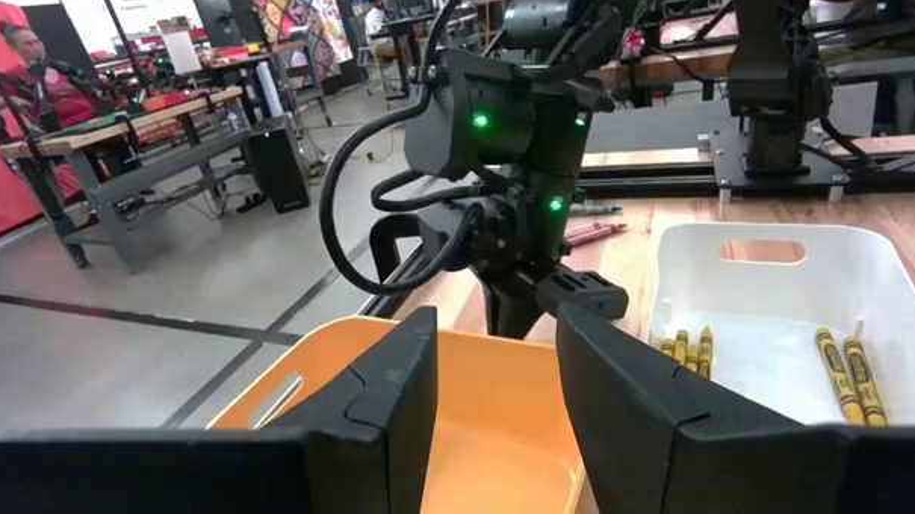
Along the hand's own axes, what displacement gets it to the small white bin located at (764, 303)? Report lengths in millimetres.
224 mm to the right, 112 mm down, 238 mm forward
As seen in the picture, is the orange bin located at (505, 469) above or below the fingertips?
Below
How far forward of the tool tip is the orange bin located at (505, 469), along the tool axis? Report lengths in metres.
0.143 m
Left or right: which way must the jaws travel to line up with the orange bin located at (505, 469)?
Right
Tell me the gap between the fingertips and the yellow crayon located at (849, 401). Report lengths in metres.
0.306 m
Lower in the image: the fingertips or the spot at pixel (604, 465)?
The spot at pixel (604, 465)
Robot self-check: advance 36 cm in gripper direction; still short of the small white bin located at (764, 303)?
No
